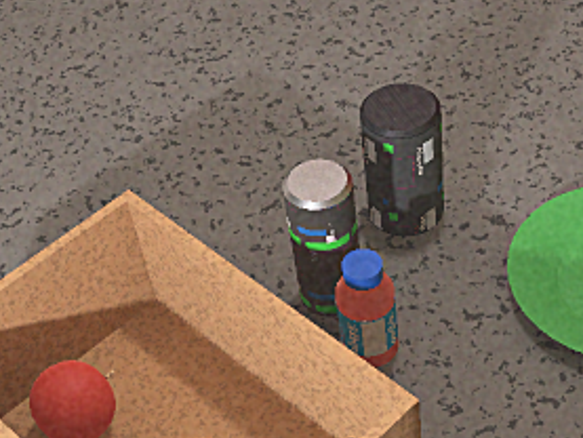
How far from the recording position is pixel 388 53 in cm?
121.4

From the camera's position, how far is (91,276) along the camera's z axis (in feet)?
3.112

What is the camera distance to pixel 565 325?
940mm

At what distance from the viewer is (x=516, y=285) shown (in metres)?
0.966
